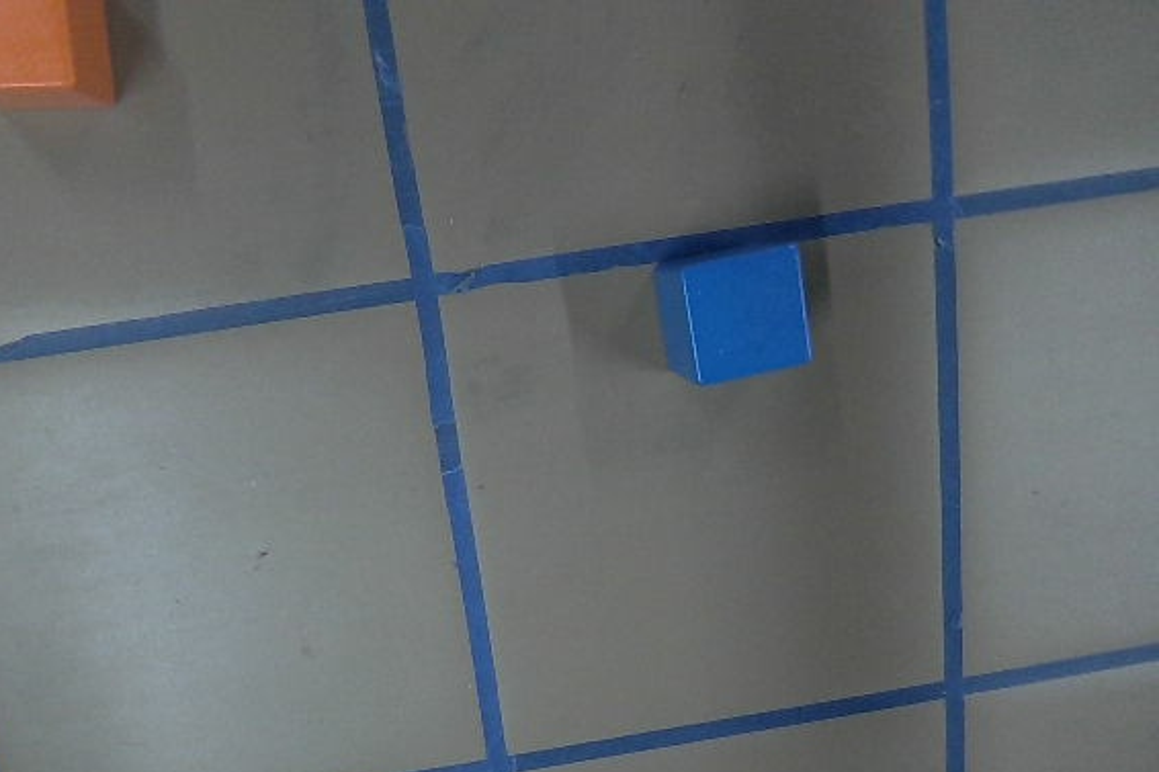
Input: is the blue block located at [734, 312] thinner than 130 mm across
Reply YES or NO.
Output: YES
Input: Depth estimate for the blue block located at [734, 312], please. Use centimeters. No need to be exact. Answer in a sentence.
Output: The blue block located at [734, 312] sits 38 cm from the camera.
